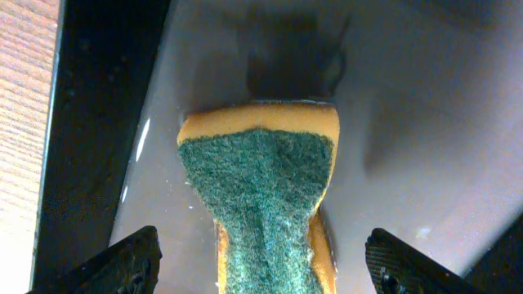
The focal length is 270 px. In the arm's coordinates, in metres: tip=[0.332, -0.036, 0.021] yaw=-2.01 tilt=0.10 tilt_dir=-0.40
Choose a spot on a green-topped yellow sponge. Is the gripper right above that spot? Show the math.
Green-topped yellow sponge: pixel (257, 188)
Spot straight below the gripper: (260, 240)
Error right in the image: about -0.001 m
Error up in the image: about 0.021 m
Image right, in the arm's axes = (cos(yaw), sin(yaw)) = (cos(-2.01), sin(-2.01)) = (-0.425, -0.905)
Image up, in the arm's axes = (-sin(yaw), cos(yaw)) = (0.905, -0.425)
Move = error right * image right + error up * image up = -0.001 * (-0.425, -0.905) + 0.021 * (0.905, -0.425) = (0.019, -0.008) m
Goal = tip + move = (0.332, -0.036) + (0.019, -0.008) = (0.351, -0.044) m
Distance to move = sqrt(0.019^2 + (-0.008)^2) = 0.021 m
Lined up (within 0.02 m)? 0.021 >= 0.02, so no
